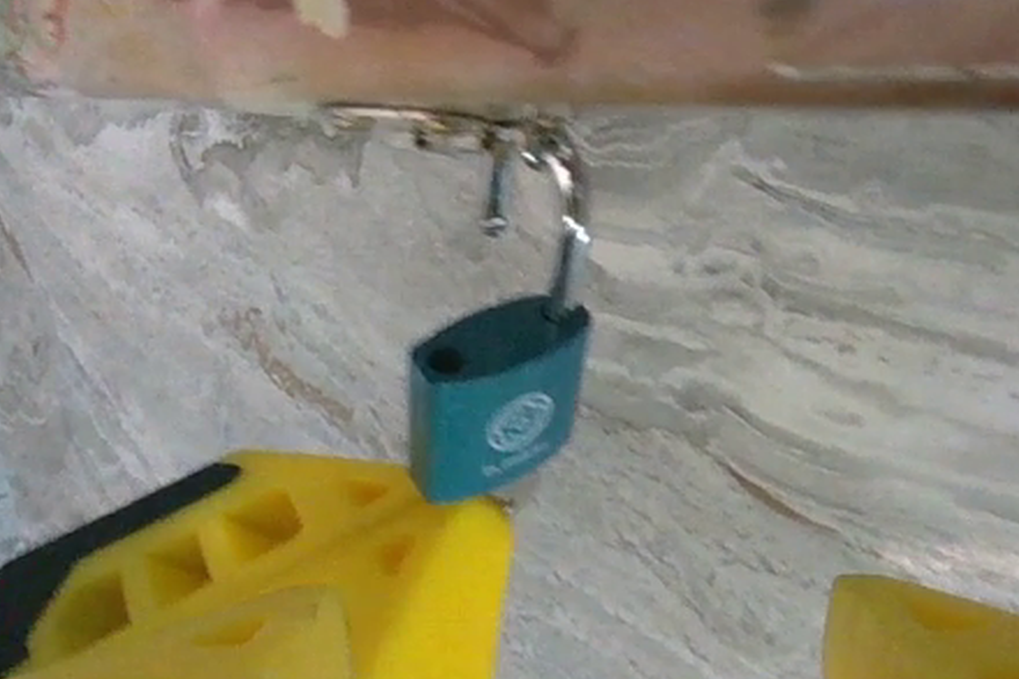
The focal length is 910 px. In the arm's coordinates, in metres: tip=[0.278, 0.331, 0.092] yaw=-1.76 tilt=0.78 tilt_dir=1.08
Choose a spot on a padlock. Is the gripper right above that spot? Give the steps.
Padlock: pixel (494, 381)
Where the gripper would land: (900, 420)
Offset right in the image ≈ -0.025 m
Offset up in the image ≈ 0.019 m
Image right, in the arm's axes = (cos(yaw), sin(yaw)) = (cos(-1.76), sin(-1.76)) = (-0.188, -0.982)
Image up, in the arm's axes = (-sin(yaw), cos(yaw)) = (0.982, -0.188)
Move = offset right · image right + offset up · image up = -0.025 · (-0.188, -0.982) + 0.019 · (0.982, -0.188) = (0.023, 0.021) m
Target = tip + move = (0.278, 0.331) + (0.023, 0.021) = (0.301, 0.352) m
Length of the move = √(0.023² + 0.021²) = 0.031 m
Lined up (within 0.02 m)? 0.031 ≥ 0.02, so no
